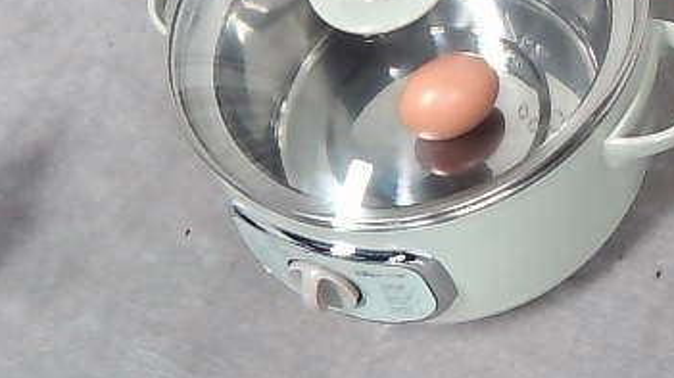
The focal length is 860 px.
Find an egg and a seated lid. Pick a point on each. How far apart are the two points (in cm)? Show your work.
Egg: pixel (446, 96), depth ~ 47.5 cm
Seated lid: pixel (408, 29), depth ~ 40.7 cm
Difference in the image plane ~ 2.4 cm
Depth difference = 47.5 - 40.7 = 6.8 cm
Straight-line distance = sqrt(difference in the image plane**2 + depth difference**2) = sqrt(2.4**2 + 6.8**2) = 7.2 cm
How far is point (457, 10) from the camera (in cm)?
52.9
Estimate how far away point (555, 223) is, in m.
0.420
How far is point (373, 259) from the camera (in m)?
0.405
